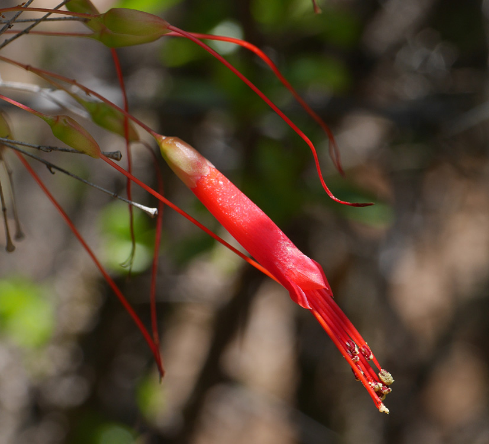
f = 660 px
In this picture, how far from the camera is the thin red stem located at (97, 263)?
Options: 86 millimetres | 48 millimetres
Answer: 86 millimetres
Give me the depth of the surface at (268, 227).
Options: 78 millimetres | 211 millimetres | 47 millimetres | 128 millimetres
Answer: 78 millimetres
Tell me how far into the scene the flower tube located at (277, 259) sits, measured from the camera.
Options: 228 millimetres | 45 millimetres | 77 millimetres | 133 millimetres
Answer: 77 millimetres
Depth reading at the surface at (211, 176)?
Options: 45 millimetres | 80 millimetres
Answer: 80 millimetres
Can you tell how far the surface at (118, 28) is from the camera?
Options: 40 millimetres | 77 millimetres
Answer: 77 millimetres
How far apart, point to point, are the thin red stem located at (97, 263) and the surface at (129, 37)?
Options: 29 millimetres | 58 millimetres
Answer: 29 millimetres
